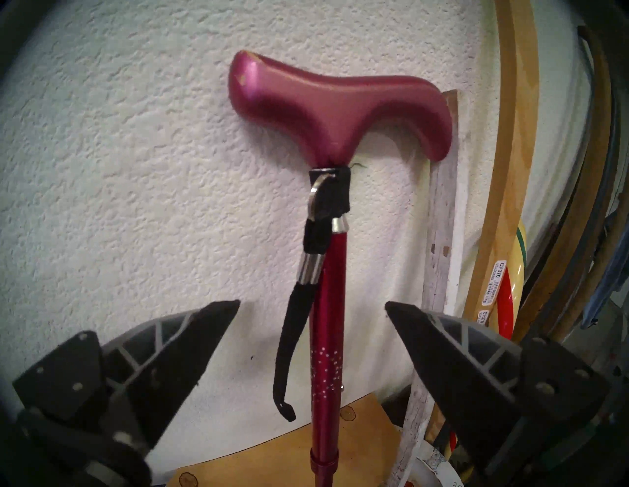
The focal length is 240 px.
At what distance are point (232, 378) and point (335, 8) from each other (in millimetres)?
253

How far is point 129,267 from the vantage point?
0.348ft

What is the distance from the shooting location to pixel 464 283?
0.341m

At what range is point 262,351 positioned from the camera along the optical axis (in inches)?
7.52

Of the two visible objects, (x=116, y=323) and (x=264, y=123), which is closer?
(x=264, y=123)

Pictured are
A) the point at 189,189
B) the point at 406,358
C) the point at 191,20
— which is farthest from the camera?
the point at 406,358

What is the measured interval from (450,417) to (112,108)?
0.158m

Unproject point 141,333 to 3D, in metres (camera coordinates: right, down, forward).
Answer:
(-0.059, 0.031, 0.074)

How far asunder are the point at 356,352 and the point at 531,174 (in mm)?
334

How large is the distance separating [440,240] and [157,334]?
0.531 feet

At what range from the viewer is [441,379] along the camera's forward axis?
0.072 meters

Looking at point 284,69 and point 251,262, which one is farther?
point 251,262

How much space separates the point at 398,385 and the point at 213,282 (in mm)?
536

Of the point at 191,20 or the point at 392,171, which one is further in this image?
the point at 392,171

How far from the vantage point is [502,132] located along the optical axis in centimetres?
13.9

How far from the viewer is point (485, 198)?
23.9 centimetres

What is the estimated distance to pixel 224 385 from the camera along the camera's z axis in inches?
7.55

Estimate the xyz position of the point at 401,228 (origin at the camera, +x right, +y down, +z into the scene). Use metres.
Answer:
(0.072, -0.011, 0.190)

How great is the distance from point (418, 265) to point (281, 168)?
0.590 ft

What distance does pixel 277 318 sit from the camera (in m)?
0.177

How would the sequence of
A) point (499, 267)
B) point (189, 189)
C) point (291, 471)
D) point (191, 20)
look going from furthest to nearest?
point (291, 471), point (499, 267), point (189, 189), point (191, 20)

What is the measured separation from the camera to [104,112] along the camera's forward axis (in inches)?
2.82

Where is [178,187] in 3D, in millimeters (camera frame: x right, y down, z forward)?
(-58, -24, 100)
